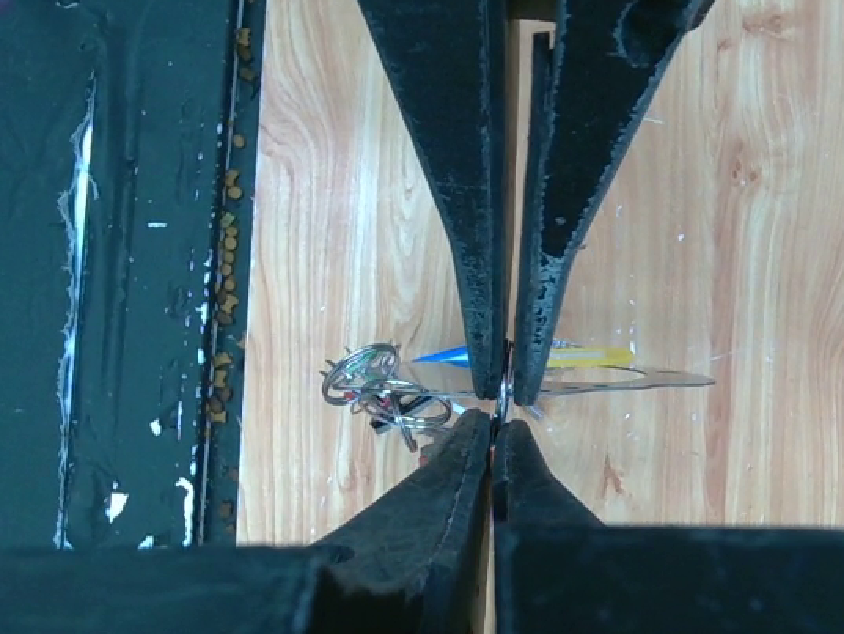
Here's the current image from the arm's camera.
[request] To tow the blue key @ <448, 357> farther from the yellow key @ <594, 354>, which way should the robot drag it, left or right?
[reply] left
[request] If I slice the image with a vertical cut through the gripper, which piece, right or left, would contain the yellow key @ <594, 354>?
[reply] right
